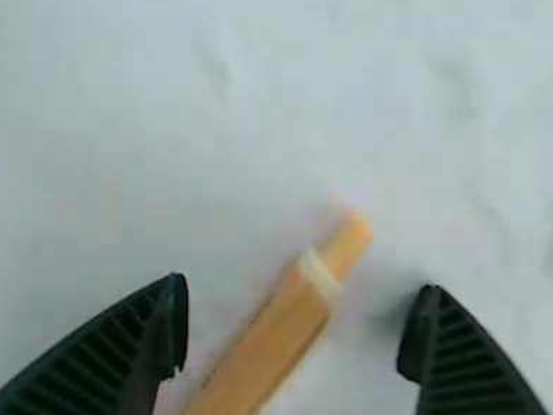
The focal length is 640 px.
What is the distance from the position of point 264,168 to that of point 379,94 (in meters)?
0.027

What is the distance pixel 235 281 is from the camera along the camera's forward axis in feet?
0.464

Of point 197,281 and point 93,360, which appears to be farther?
point 197,281

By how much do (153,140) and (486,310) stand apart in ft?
0.256

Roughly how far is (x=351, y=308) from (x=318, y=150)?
0.035 m

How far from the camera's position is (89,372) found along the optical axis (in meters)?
0.100

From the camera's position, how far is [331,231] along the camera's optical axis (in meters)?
0.136

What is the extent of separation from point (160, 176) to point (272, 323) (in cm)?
4.0

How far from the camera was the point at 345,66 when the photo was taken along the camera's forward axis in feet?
0.420

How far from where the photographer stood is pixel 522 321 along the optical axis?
13.3 centimetres

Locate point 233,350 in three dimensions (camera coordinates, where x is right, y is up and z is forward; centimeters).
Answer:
(-1.0, -3.2, 14.3)

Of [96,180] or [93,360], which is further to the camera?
[96,180]

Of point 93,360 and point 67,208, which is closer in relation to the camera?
point 93,360

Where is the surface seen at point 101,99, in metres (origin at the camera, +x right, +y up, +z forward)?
(-0.038, 0.024, 0.139)

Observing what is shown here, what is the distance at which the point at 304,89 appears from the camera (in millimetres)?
130

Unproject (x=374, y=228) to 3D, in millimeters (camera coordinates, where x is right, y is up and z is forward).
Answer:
(20, -4, 134)

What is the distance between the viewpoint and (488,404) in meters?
0.097

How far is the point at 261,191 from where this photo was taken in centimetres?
13.6

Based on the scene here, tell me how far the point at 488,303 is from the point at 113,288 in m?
0.082

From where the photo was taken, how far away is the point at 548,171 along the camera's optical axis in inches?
4.98
